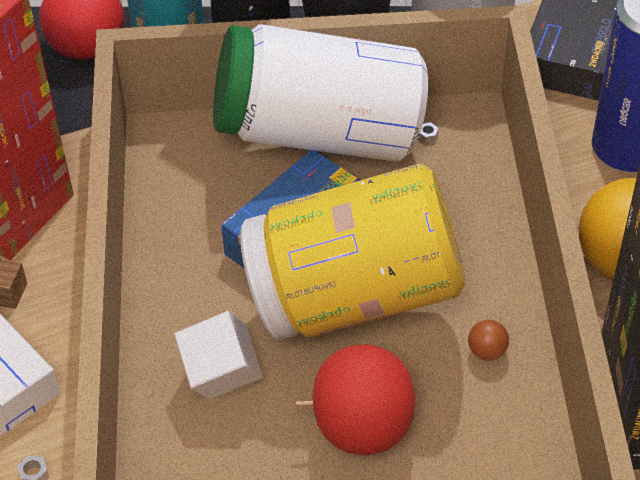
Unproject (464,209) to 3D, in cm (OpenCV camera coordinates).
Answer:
(9.9, -2.1, 97.6)

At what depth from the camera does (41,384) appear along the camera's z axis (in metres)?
0.867

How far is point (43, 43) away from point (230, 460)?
0.406m

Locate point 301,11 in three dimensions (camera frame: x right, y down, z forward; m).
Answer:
(-0.014, -0.179, 1.113)

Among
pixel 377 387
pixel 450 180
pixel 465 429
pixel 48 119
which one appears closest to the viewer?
pixel 377 387

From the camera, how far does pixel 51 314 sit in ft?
3.047

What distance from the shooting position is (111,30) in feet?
3.254

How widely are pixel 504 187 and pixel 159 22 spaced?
0.904 ft

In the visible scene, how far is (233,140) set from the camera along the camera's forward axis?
40.22 inches

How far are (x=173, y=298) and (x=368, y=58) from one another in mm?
203

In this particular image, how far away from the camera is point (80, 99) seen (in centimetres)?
105.6

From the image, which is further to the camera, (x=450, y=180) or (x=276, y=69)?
(x=450, y=180)

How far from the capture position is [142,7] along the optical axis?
3.351 feet

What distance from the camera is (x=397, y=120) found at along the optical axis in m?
0.935

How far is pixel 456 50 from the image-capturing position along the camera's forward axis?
1.013m

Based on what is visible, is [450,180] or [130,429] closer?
[130,429]

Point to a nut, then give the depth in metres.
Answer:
(430, 129), 1.020 metres

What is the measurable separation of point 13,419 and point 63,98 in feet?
0.937

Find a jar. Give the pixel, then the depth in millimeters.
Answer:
(352, 254), 824 millimeters
